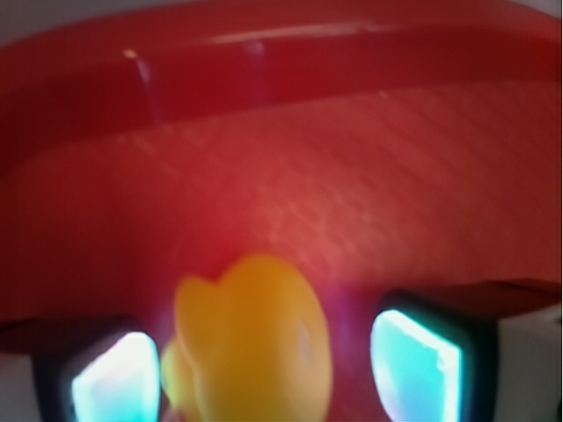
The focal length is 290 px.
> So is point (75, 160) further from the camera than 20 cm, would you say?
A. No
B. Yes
A
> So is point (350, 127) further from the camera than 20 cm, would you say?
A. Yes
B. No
B
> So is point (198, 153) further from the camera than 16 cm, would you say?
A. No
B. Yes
A
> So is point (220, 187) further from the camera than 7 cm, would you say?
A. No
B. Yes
B
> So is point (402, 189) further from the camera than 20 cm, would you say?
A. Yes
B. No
B
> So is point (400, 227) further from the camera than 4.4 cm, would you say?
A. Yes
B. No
A
